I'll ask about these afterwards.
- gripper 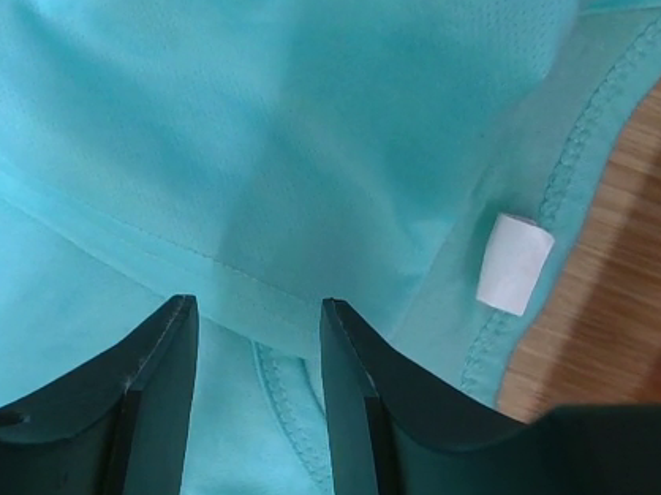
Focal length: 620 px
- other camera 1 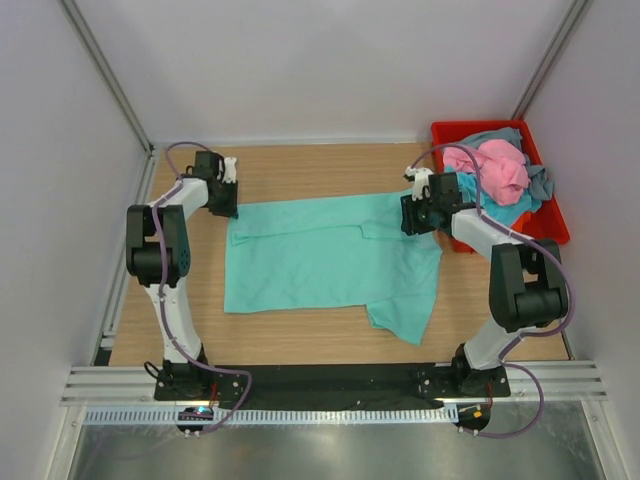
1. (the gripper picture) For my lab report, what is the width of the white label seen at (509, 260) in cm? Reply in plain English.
That'd be about 1.5 centimetres.
